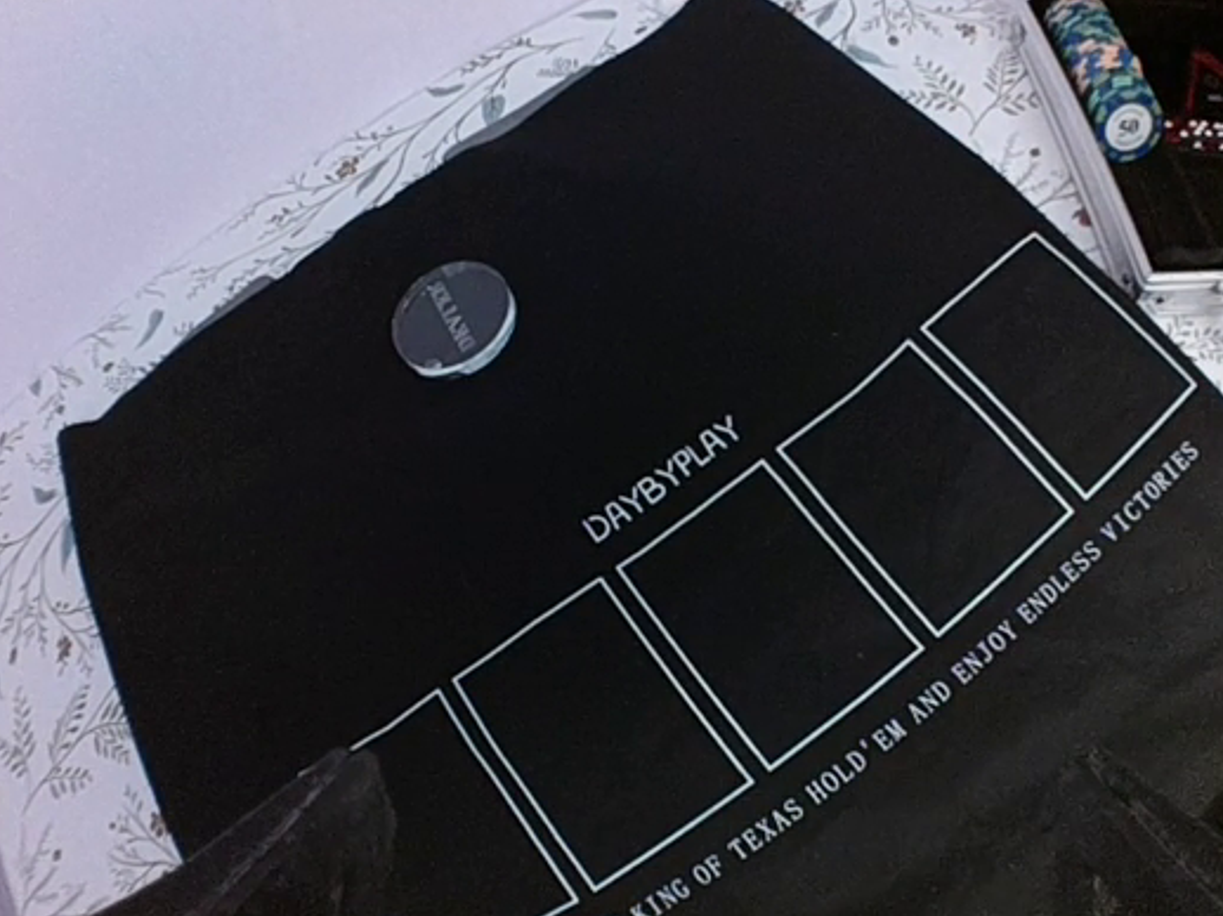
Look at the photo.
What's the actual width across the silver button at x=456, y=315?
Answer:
About 0.061 m.
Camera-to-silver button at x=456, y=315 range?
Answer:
Approximately 0.358 m.
